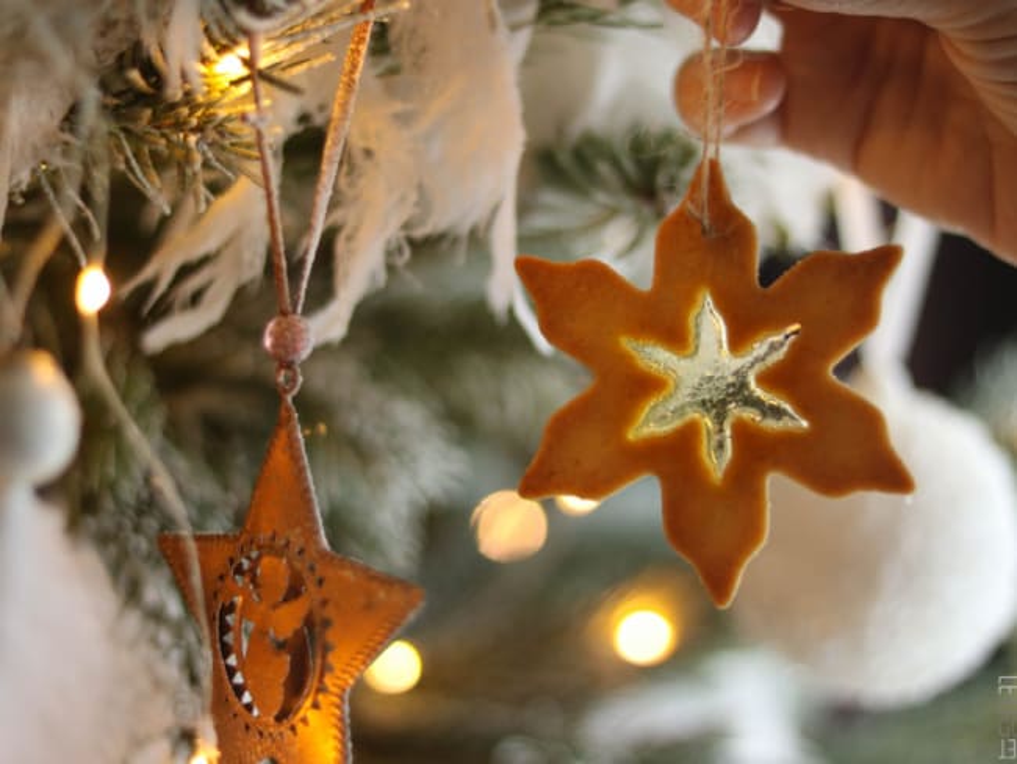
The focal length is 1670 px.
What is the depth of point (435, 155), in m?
0.35
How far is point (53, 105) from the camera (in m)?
0.29
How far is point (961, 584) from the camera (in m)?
0.43
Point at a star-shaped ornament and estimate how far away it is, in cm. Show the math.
Location: (714, 381)
Endpoints: (545, 334), (876, 409)
Size in pixels = √((876 - 545)² + (409 - 334)²) = 339 px
Actual size ≈ 6.1 cm
Depth = focal length × actual size / size in pixels = 1670 × 6.1 / 339 = 30.1 cm
